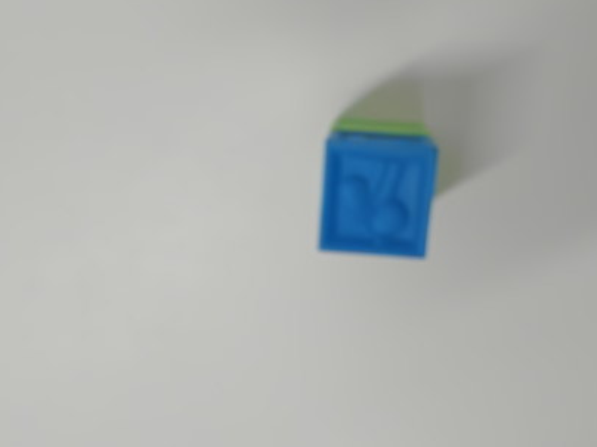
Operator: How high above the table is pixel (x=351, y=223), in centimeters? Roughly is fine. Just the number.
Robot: 10
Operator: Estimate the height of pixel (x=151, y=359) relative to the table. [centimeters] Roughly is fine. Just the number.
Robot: 0
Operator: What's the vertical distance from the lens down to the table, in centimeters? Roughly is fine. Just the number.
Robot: 46
